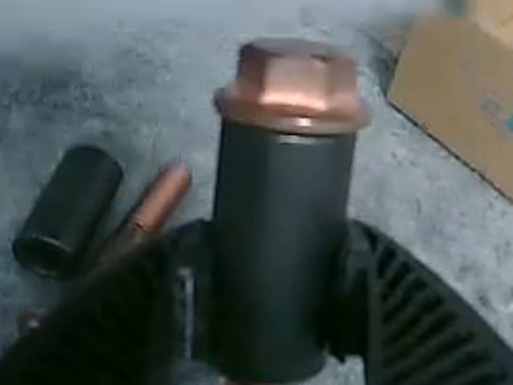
Is the breadth of the copper hex-head bolt near x=292, y=88 smaller than 1.6 inches?
=> yes
I want to know how far the copper hex-head bolt near x=292, y=88 is from the camera.
=> 4.4 inches
